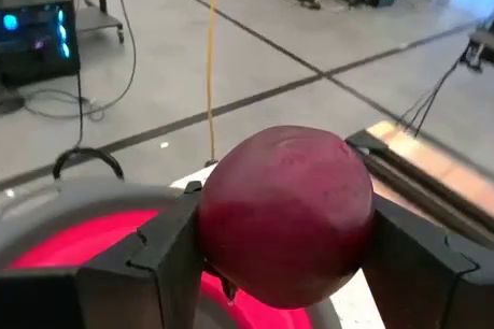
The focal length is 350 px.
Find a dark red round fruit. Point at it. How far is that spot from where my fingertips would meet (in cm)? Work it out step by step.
Where the fingertips would meet: at (279, 199), depth ≈ 11.0 cm
Dark red round fruit: at (285, 206), depth ≈ 7.8 cm
Ahead = object depth - fingertip depth = 7.8 - 11.0 = -3.2 cm
Right of the fingertips ≈ -0.1 cm
Down from the fingertips ≈ -0.4 cm
Straight-line distance = sqrt(ahead^2 + right^2 + down^2) = sqrt((-3.2)^2 + (-0.1)^2 + (-0.4)^2) = 3.2 cm
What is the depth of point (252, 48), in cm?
296.0
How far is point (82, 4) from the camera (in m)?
2.933
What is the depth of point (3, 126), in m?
1.809
